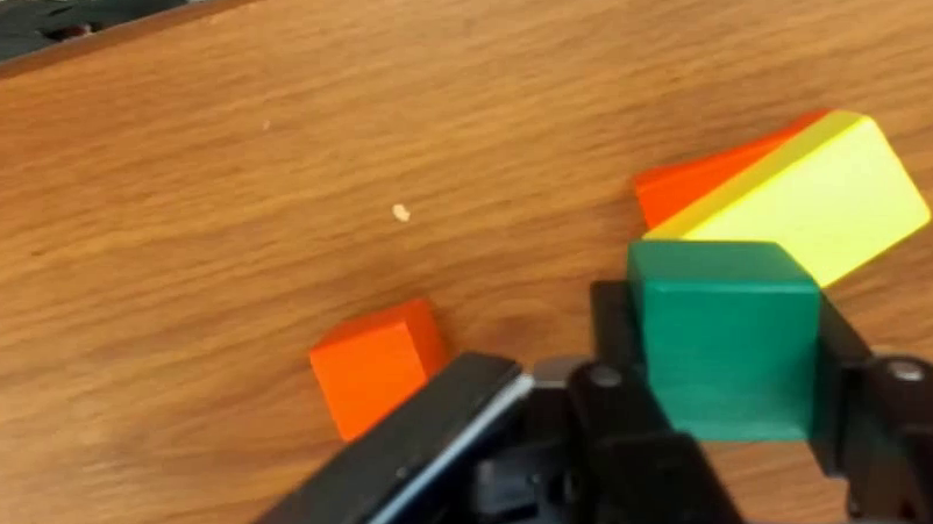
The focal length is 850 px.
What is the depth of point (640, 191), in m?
0.23
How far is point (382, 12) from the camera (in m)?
0.26
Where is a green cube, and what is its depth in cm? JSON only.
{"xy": [724, 293], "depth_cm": 14.5}
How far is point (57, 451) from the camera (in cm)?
29.2
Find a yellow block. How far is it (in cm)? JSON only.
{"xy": [827, 200], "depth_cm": 19.8}
